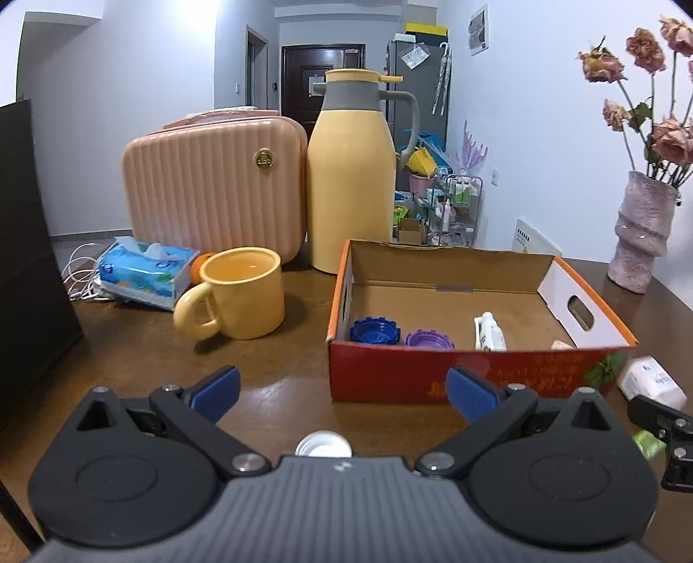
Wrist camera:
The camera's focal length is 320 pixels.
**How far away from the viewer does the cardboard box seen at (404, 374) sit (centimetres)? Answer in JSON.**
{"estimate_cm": 26.2}

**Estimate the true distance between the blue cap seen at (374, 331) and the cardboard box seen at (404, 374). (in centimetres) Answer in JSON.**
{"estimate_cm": 9.9}

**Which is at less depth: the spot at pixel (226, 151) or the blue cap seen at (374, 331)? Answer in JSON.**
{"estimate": "blue cap seen at (374, 331)"}

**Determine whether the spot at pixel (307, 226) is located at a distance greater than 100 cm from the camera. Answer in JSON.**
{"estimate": false}

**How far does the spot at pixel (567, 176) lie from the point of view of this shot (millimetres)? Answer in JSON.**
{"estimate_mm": 1010}

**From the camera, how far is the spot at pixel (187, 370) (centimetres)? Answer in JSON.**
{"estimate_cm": 31.5}

